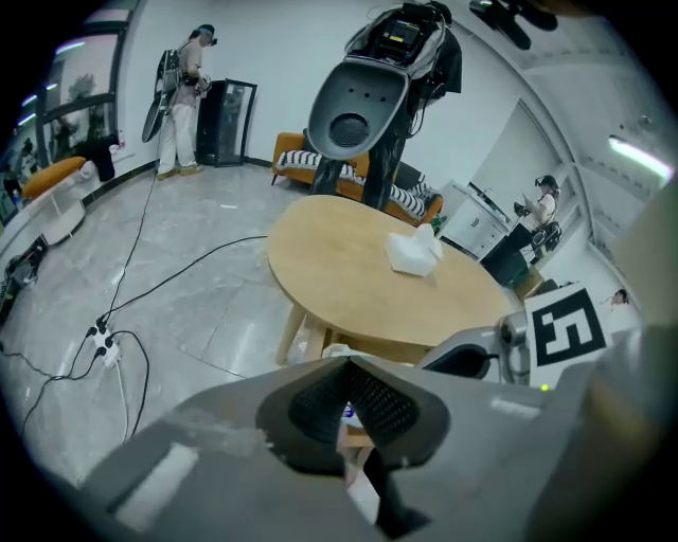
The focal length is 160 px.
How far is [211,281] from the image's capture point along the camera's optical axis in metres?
0.605

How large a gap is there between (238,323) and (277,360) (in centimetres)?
21.2

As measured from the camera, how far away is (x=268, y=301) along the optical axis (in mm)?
653

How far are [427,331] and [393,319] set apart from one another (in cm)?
7.6

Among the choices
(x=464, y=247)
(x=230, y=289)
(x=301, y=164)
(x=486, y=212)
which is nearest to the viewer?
(x=230, y=289)

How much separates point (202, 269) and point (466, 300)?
105.8cm

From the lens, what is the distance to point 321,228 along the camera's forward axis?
354 millimetres

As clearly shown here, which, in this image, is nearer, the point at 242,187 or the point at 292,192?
the point at 242,187

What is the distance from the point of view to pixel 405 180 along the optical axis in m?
1.679

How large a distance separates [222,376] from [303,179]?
153.8 centimetres

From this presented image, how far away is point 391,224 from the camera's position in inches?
20.51

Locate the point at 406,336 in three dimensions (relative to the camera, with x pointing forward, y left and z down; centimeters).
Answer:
(24.1, -10.2, 9.9)

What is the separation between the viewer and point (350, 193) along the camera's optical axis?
139.6cm

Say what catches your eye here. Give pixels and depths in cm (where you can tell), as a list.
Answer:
- striped sofa (308, 163): 121.8 cm
- white tissue pack (414, 254): 31.7 cm
- tall dark machine (221, 124)

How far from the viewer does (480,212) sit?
58.20 inches

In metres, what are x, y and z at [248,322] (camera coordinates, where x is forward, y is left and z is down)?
(0.564, 0.375, 0.186)

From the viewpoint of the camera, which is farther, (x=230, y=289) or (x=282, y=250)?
(x=230, y=289)

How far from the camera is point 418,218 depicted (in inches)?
57.40
